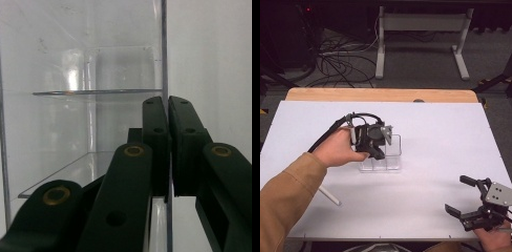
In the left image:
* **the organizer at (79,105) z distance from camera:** 8.1 inches
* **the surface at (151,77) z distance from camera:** 7.6 inches
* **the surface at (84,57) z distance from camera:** 8.0 inches
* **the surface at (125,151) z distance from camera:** 3.0 inches
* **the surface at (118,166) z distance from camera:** 2.7 inches
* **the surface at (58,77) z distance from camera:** 8.2 inches
